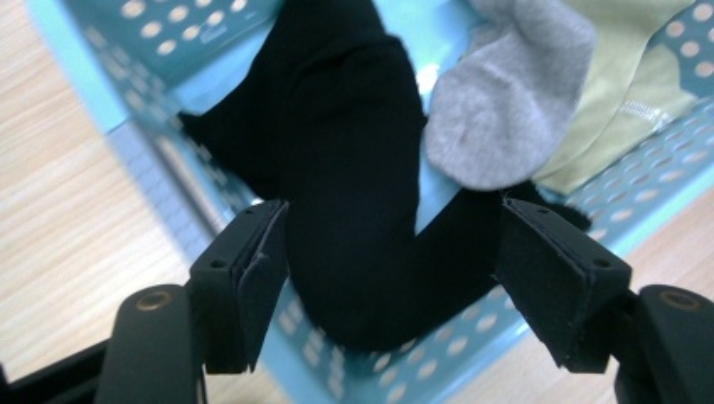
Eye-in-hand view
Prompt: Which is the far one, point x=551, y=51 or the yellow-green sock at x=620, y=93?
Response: yellow-green sock at x=620, y=93

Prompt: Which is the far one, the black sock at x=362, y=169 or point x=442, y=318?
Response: black sock at x=362, y=169

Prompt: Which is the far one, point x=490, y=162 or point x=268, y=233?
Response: point x=490, y=162

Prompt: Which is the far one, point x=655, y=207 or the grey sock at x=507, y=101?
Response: grey sock at x=507, y=101

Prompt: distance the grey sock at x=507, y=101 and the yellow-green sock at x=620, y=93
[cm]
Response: 7.1

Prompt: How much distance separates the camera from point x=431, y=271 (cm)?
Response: 18.7

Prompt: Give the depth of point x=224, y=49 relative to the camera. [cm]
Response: 21.2

